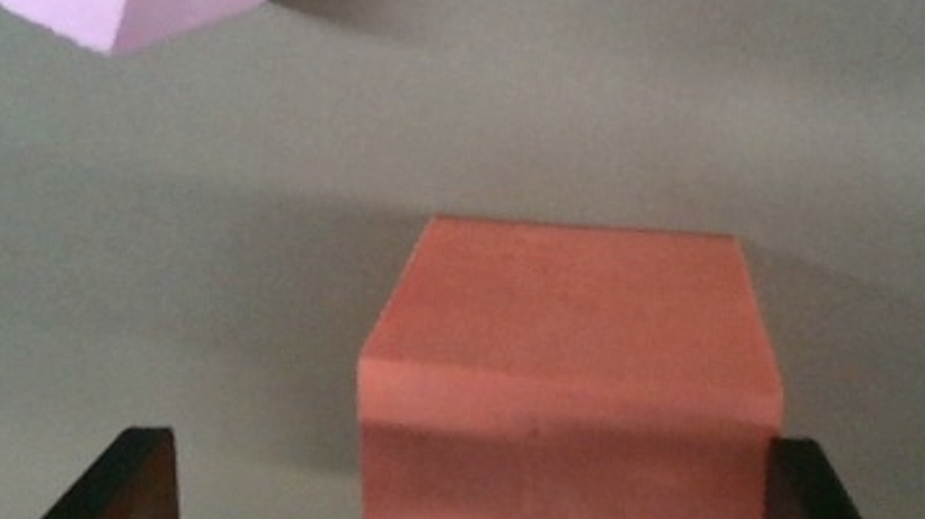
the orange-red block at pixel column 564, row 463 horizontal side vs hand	right
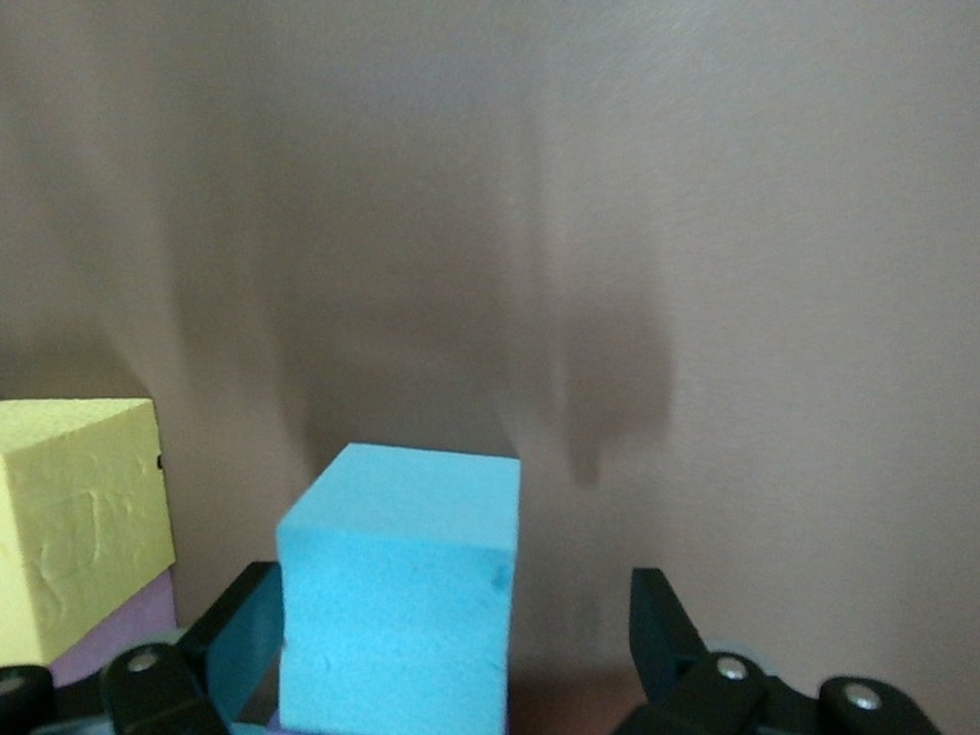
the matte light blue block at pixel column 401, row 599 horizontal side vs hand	left
